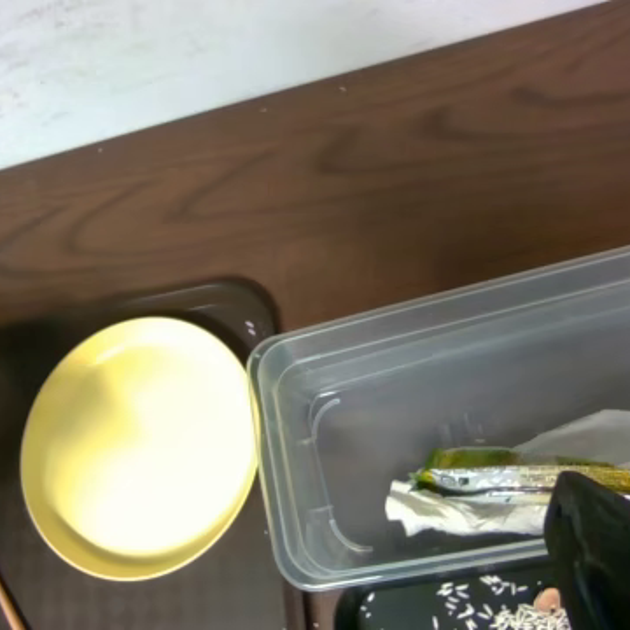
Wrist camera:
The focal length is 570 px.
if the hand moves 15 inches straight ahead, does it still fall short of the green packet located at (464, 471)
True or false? False
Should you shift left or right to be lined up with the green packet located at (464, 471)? Right
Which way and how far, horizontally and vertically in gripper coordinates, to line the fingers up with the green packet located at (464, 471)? 4.6 inches right, 5.9 inches down
